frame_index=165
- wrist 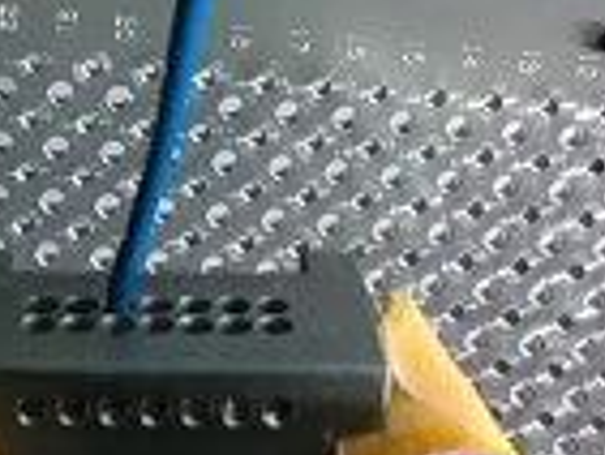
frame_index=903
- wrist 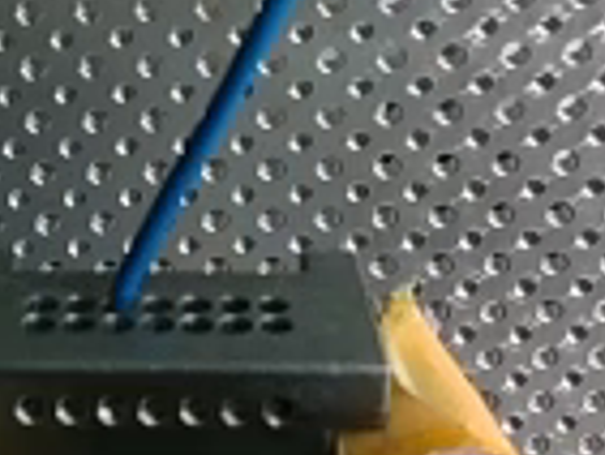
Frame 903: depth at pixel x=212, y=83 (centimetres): 43.5
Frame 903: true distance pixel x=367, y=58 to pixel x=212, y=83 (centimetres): 5.2
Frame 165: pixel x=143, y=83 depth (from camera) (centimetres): 44.1
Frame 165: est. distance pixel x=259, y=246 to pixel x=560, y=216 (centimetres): 10.7
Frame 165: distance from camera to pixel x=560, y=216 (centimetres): 47.8
